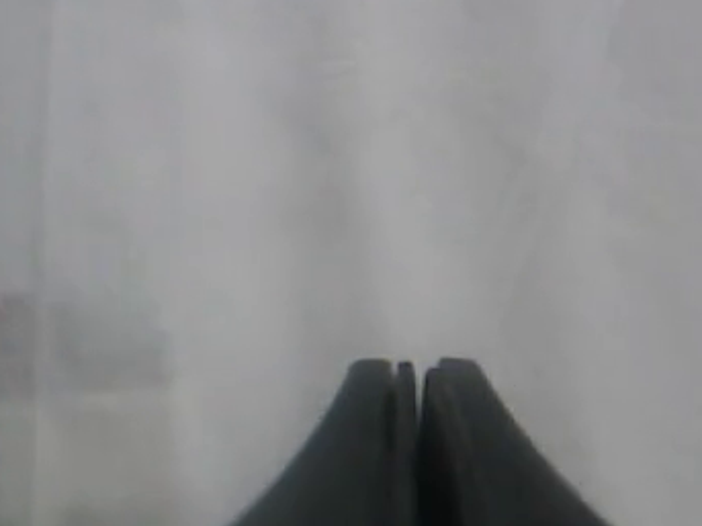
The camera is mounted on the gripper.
(1) Could you work out the distance between pixel (353, 492) and pixel (514, 441), in centimeters? A rough figure will do.
Solution: 2
(2) Straight-line distance, pixel (383, 488) to pixel (520, 500), in centimeters? A rough figure will do.
Solution: 1
(3) Depth of pixel (353, 492) from the viewer, in centimeters? A rough figure will do.
Solution: 8
(4) Distance of pixel (512, 467) from the lens, in centimeters? A rough figure will do.
Solution: 9
(5) Distance, pixel (469, 494) to pixel (443, 396), in centimeters? A rough figure will do.
Solution: 2
(6) depth of pixel (520, 500)
Use centimeters. A rough figure will do.
Solution: 8
(7) Can you tell how far pixel (443, 396) is from the camera, in centimeters? A rough figure will do.
Solution: 10
